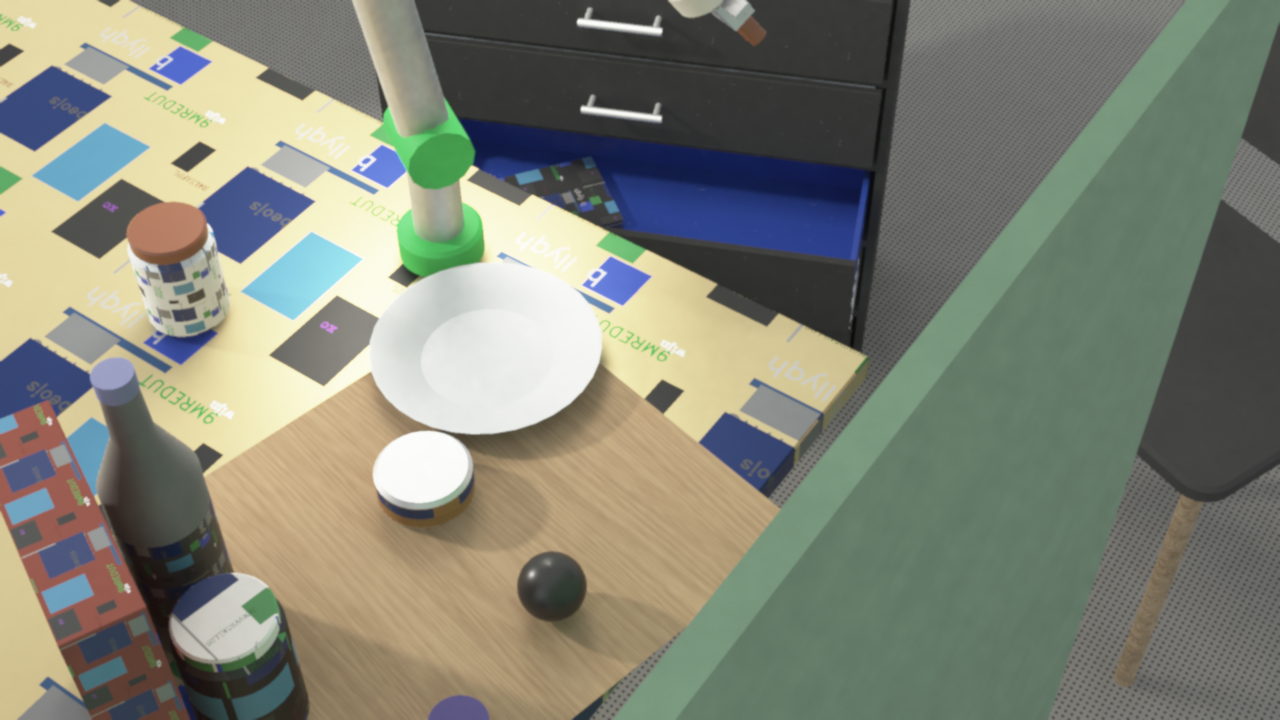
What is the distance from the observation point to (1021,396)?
0.963 m

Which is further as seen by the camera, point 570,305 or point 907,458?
point 570,305

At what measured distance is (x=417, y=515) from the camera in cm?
144.9

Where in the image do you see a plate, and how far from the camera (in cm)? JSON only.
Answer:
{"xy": [485, 348], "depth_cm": 160.2}

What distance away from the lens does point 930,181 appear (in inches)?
124.10

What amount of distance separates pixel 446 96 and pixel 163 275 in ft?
3.399

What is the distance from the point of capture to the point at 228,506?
4.872 feet

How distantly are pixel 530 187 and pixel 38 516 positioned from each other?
5.228 ft

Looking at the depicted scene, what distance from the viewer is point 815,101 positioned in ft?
7.879

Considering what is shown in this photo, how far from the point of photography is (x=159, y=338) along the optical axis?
161.9cm

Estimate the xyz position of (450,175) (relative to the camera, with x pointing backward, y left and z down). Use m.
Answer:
(-1.583, 0.174, -0.170)

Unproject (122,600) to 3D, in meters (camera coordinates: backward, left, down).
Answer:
(-1.065, 0.320, 0.149)

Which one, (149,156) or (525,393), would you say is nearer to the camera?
(525,393)

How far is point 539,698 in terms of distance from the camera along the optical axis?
53.40 inches

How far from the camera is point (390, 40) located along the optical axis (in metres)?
1.464

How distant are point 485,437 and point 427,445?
0.068m

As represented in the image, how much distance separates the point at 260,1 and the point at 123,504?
8.107ft

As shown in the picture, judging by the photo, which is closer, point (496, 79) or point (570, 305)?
point (570, 305)
